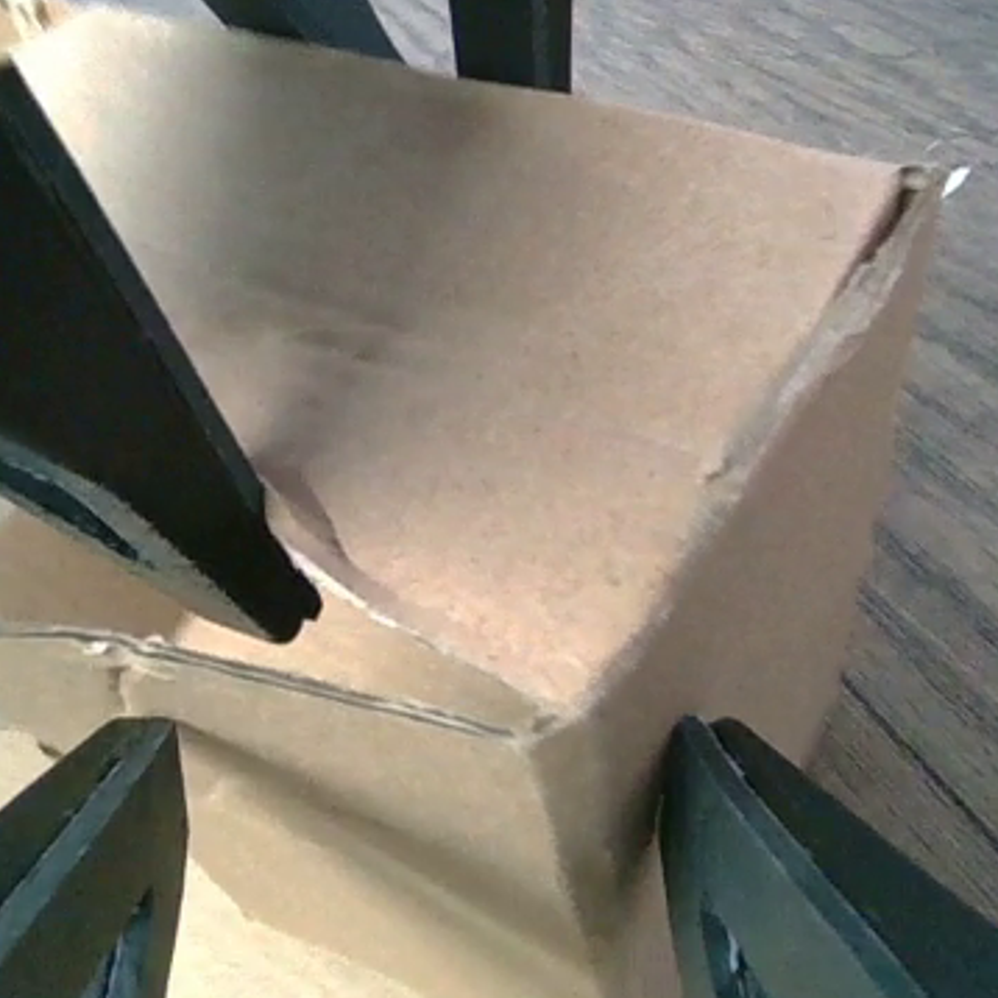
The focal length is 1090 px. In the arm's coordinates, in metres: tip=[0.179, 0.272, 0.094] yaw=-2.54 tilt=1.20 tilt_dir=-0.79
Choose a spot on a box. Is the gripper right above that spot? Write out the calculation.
Box: at (550, 358)
Spot straight below the gripper: (422, 785)
Gap right in the image ≈ 0.020 m
Gap up in the image ≈ 0.026 m
Image right, in the arm's axes = (cos(yaw), sin(yaw)) = (cos(-2.54), sin(-2.54)) = (-0.824, -0.566)
Image up, in the arm's axes = (-sin(yaw), cos(yaw)) = (0.566, -0.824)
Move = gap right * image right + gap up * image up = 0.020 * (-0.824, -0.566) + 0.026 * (0.566, -0.824) = (-0.002, -0.033) m
New position = tip + move = (0.179, 0.272) + (-0.002, -0.033) = (0.177, 0.239) m
Distance to move = sqrt((-0.002)^2 + (-0.033)^2) = 0.033 m
Lined up (within 0.02 m)? 0.033 >= 0.02, so no
